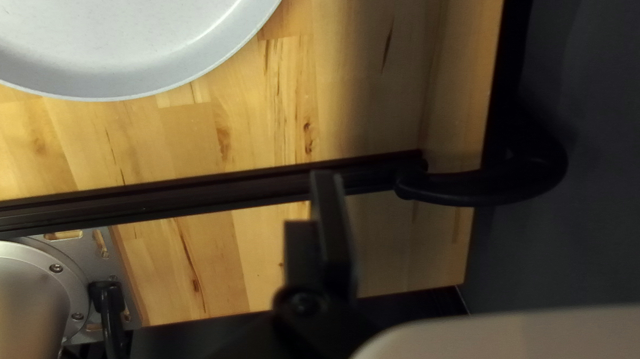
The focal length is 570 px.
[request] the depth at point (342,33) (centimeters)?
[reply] Approximately 36.0 centimeters.
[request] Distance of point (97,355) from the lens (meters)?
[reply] Approximately 0.522 meters.
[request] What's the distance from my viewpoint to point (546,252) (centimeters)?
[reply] Approximately 48.7 centimeters.
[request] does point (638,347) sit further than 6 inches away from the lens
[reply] No.
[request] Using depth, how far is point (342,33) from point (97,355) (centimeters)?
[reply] Approximately 38.2 centimeters.
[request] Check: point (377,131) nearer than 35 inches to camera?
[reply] Yes.
